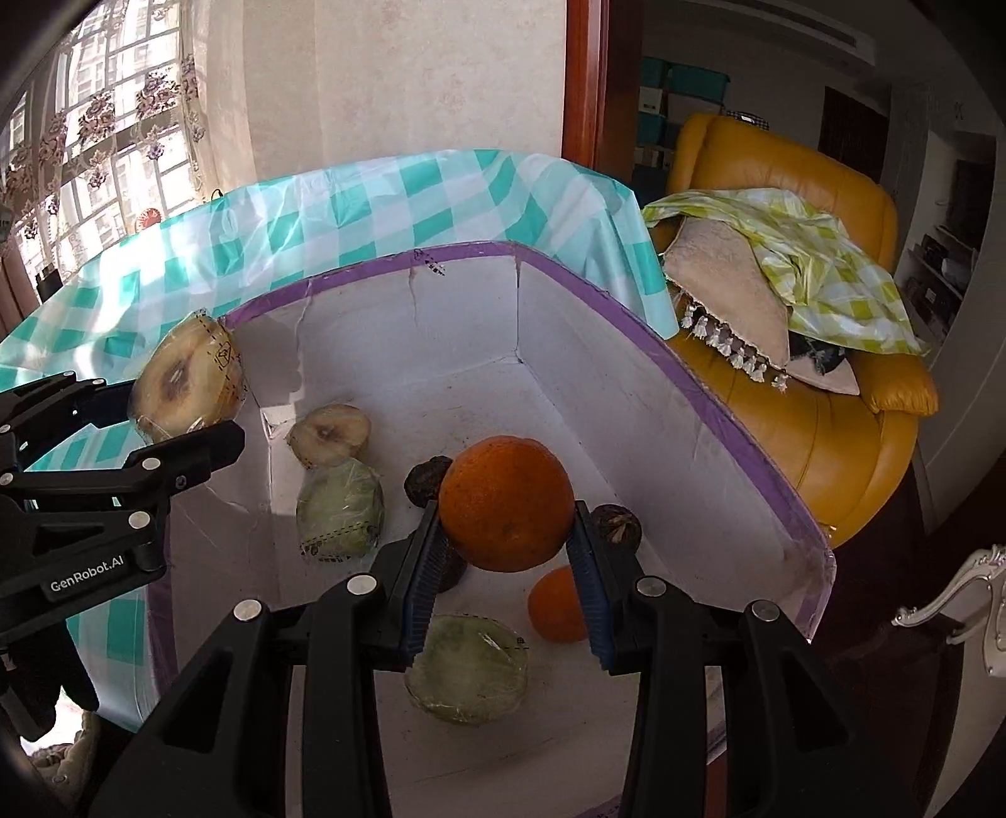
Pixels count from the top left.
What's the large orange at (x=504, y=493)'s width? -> Just about 3.7 cm.
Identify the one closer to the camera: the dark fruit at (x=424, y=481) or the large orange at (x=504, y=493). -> The closer one is the large orange.
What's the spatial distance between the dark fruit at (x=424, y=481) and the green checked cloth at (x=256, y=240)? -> roughly 50.2 cm
